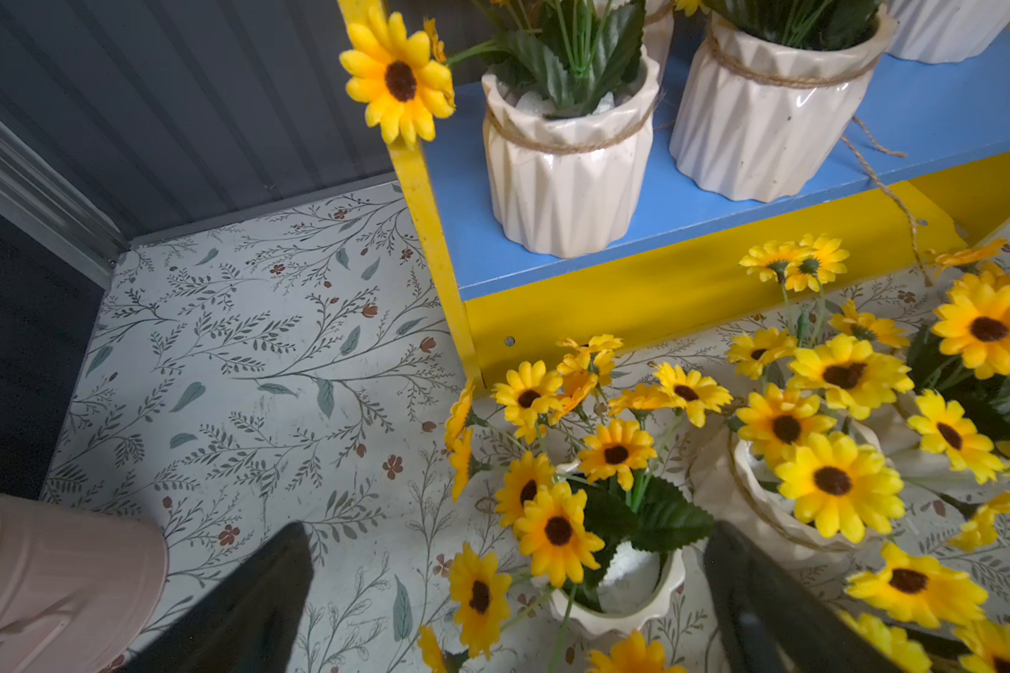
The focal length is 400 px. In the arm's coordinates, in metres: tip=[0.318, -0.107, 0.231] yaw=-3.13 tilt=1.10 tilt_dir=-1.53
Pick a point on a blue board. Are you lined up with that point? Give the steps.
Blue board: at (959, 96)
Going straight down, the gripper lands at: (527, 597)
Error right in the image ~ 0.326 m
Error up in the image ~ 0.275 m
Image right, in the arm's axes = (cos(yaw), sin(yaw)) = (cos(-3.13), sin(-3.13)) = (-1.000, -0.012)
Image up, in the arm's axes = (-sin(yaw), cos(yaw)) = (0.012, -1.000)
Move = error right * image right + error up * image up = 0.326 * (-1.000, -0.012) + 0.275 * (0.012, -1.000) = (-0.323, -0.279) m
New position = tip + move = (0.318, -0.107) + (-0.323, -0.279) = (-0.005, -0.386) m
Distance to move = sqrt((-0.323)**2 + (-0.279)**2) = 0.427 m
Lined up (within 0.02 m)? 0.427 >= 0.02, so no
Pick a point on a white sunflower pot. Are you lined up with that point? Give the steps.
White sunflower pot: at (755, 134)
Going straight down, the gripper lands at: (527, 597)
Error right in the image ~ 0.134 m
Error up in the image ~ 0.186 m
Image right, in the arm's axes = (cos(yaw), sin(yaw)) = (cos(-3.13), sin(-3.13)) = (-1.000, -0.012)
Image up, in the arm's axes = (-sin(yaw), cos(yaw)) = (0.012, -1.000)
Move = error right * image right + error up * image up = 0.134 * (-1.000, -0.012) + 0.186 * (0.012, -1.000) = (-0.132, -0.188) m
New position = tip + move = (0.318, -0.107) + (-0.132, -0.188) = (0.186, -0.295) m
Distance to move = sqrt((-0.132)**2 + (-0.188)**2) = 0.230 m
Lined up (within 0.02 m)? 0.230 >= 0.02, so no
